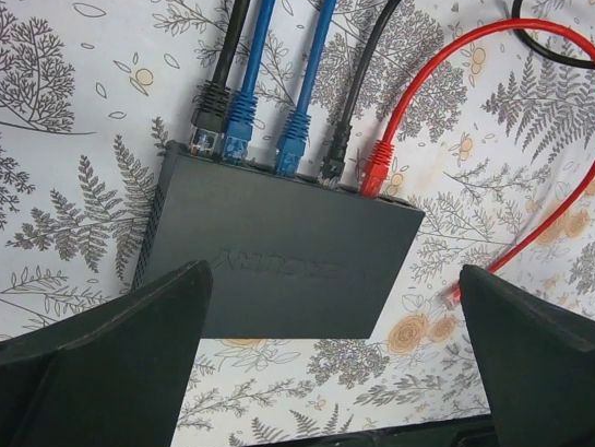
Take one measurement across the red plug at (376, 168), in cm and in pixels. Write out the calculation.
True span ≈ 3.4 cm
Opposite edges: (369, 197), (383, 142)
Span in the image = √((383 − 369)² + (197 − 142)²) = 57 px
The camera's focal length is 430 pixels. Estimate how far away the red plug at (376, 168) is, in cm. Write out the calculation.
Distance = focal length × true span ÷ span in the image = 430 × 3.4 ÷ 57 = 25.6 cm
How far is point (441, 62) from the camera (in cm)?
24.8
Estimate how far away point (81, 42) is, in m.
0.177
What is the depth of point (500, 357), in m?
0.114
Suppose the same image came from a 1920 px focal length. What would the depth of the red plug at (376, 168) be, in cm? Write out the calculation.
Distance = focal length × true span ÷ span in the image = 1920 × 3.4 ÷ 57 = 114.5 cm
